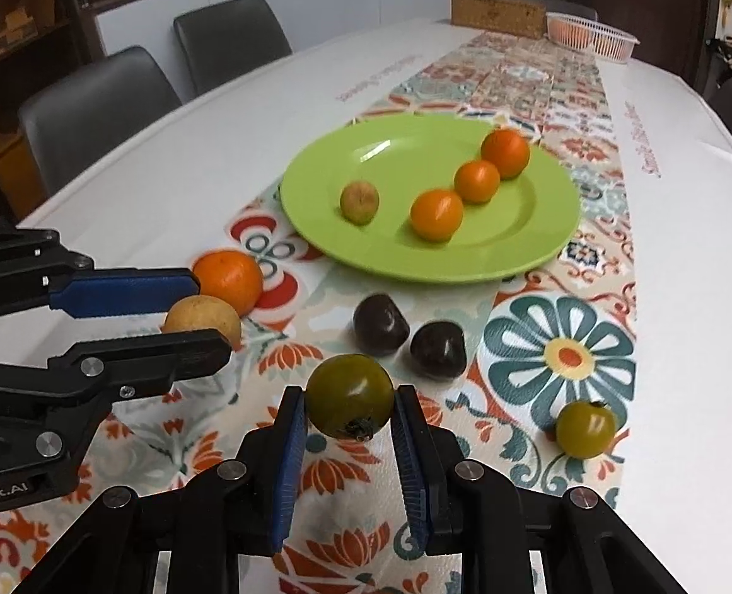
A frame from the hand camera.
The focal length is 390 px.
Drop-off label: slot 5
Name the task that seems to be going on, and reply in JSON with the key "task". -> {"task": "picking up small round fruits from the table and sorting them, possibly onto the plate"}
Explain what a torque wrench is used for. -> A torque wrench is used to tighten bolts or nuts to a set torque.
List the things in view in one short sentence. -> In view are a green plate, orange fruits, tan round fruits, green tomatoes, two dark round items, robot grippers, a patterned table runner, chairs and a white basket.
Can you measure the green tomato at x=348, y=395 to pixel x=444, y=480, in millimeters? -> 42 millimetres
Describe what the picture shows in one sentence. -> A gripper holds a green tomato over a table with a patterned runner, near a green plate and several small fruits, while another gripper reaches in from the left.
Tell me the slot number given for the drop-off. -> The drop-off is slot 5.
